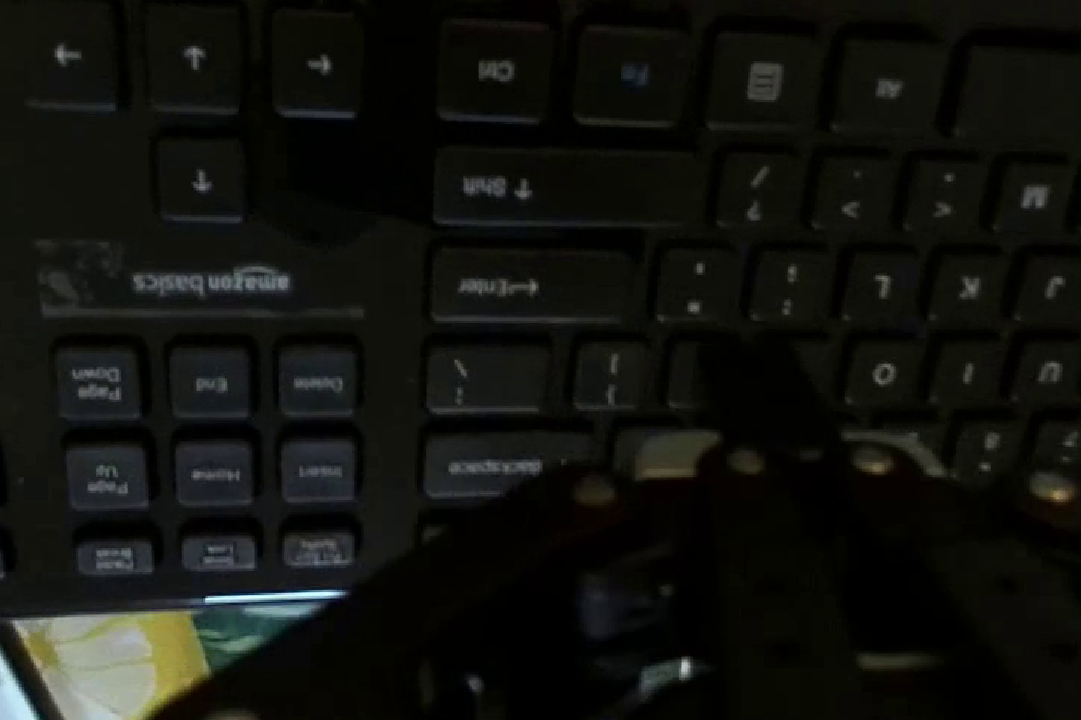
The Shift key at x=565, y=188 measures 0.014m across.
The Shift key at x=565, y=188 has a depth from the camera of 0.198m.
The maximum extent of the Shift key at x=565, y=188 is roughly 0.048m.
